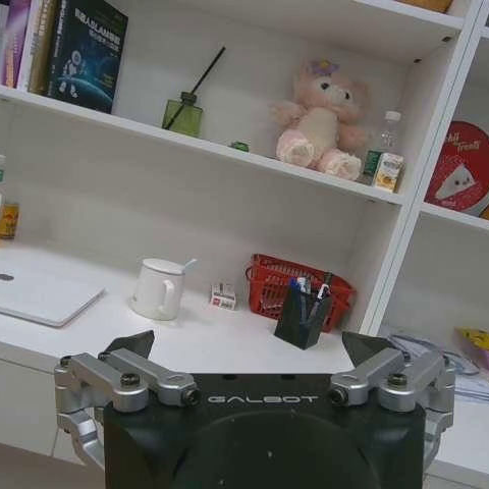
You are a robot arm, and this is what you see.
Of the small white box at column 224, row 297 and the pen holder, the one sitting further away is the small white box.
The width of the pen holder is 83 millimetres.
